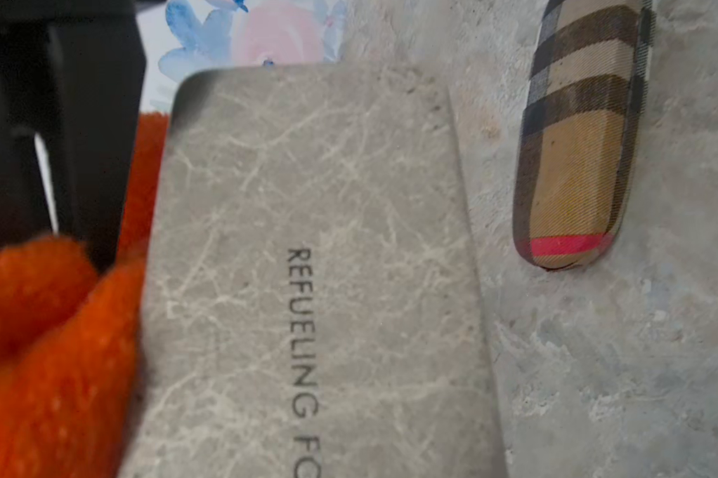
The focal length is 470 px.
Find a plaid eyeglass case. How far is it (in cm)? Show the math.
Pixel: (588, 76)
Endpoints: (529, 94), (641, 114)
Apparent span = sqrt((641 - 529)^2 + (114 - 94)^2) = 114 px
True span: about 5.9 cm
Depth = focal length * true span / apparent span = 470 * 5.9 / 114 = 24.3 cm
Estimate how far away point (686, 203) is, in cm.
22.9
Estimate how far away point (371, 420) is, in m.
0.085
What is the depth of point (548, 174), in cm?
26.1
